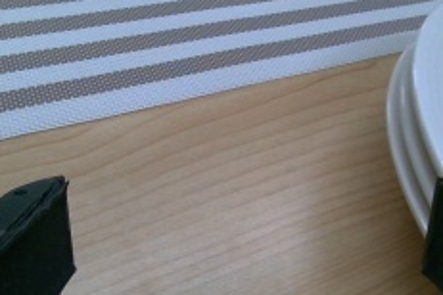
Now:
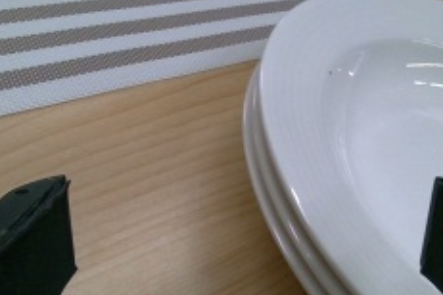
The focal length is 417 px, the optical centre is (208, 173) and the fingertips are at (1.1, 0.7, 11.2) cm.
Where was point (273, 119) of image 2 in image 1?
[429, 113]
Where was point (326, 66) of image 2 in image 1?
out of view
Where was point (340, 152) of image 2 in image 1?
out of view
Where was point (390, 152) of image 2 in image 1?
out of view
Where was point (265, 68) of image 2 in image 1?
[418, 59]
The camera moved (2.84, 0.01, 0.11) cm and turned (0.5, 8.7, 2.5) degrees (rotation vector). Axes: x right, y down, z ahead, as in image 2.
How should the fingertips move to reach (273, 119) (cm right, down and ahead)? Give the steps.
Same point in image 1: (429, 113)
Lens distortion: small
Corrected for the turn = (429, 113) rotated by (-0.5, -8.7, -2.5) degrees = (351, 113)
Shift in x = 351 - 273 = 78 px
Pixels from centre = 351 - 208 = 143 px
Depth = (focal length · move right - pixels from centre · move ahead) / shift = (417 · 2.84 - 143 · 0.11) / 78 = (1184.28 - 15.73) / 78 = 1168.55 / 78 = 15.0 cm
Right of the camera = (x - centre x) · depth / focal length = (273 - 208) · 15.0 / 417 = 2.3 cm
Down from the camera = (y - centre y) · depth / focal length = (119 - 173) · 15.0 / 417 = -1.9 cm
From the fingertips = (right, down, depth) - fingertips = (2.3, -1.9, 15.0) - (1.1, 0.7, 11.2) = (1.2, -2.6, 3.8) cm
Between the fingers? no
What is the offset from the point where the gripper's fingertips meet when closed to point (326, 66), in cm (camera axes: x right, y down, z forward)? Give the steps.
Same point in image 1: out of view, so can't triangulate
Estimated depth ≈ 17.2 cm
Right of the camera = (x - centre x) · depth / focal length = (326 - 208) · 17.2 / 417 = 4.9 cm
Down from the camera = (y - centre y) · depth / focal length = (66 - 173) · 17.2 / 417 = -4.4 cm
From the fingertips = (right, down, depth) - fingertips = (4.9, -4.4, 17.2) - (1.1, 0.7, 11.2) = (3.8, -5.1, 6.0) cm
Between the fingers? no
